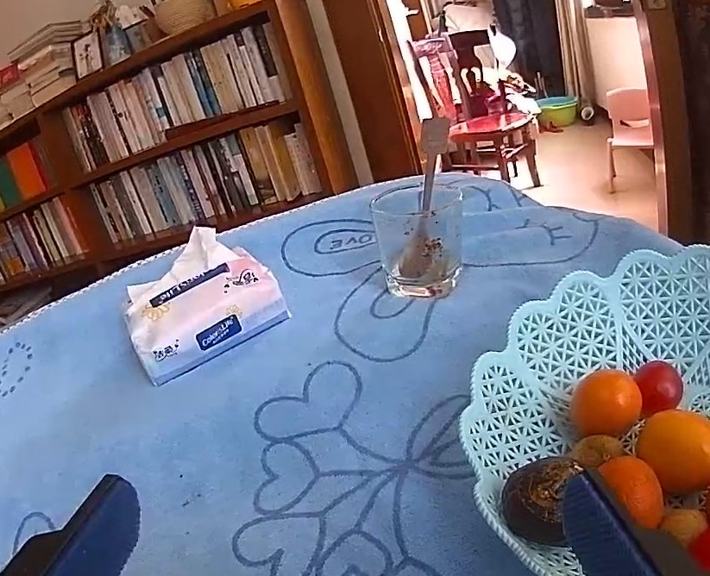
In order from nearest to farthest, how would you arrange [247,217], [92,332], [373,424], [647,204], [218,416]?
[373,424], [218,416], [92,332], [247,217], [647,204]

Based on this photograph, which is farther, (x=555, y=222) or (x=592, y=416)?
(x=555, y=222)

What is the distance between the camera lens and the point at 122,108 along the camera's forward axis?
1359 mm

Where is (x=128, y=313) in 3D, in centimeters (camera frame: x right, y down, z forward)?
(-18.7, 1.9, 41.1)

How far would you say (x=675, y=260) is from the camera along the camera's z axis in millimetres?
263

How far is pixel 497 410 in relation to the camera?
24.3cm

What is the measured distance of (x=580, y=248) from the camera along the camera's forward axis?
0.402m

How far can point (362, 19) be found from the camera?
1.289 m

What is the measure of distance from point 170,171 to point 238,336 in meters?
1.161

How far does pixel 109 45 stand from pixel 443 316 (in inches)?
53.40

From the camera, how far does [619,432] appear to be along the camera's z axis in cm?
22.2

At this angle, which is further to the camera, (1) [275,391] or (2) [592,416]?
(1) [275,391]

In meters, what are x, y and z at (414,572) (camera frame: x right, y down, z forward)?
(0.027, 0.126, 0.211)

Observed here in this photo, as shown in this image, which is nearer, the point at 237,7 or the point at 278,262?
the point at 278,262

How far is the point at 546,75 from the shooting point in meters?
4.165

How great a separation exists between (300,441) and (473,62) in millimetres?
3020

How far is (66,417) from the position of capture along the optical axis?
0.386 meters

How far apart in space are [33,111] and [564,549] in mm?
1674

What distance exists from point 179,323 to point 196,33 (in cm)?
104.1

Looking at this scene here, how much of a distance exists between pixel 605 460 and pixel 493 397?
63 millimetres

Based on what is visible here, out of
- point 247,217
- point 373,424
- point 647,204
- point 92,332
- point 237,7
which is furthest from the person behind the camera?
point 647,204

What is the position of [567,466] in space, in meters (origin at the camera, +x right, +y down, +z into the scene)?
(0.080, 0.066, 0.181)

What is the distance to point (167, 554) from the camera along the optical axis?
250 mm
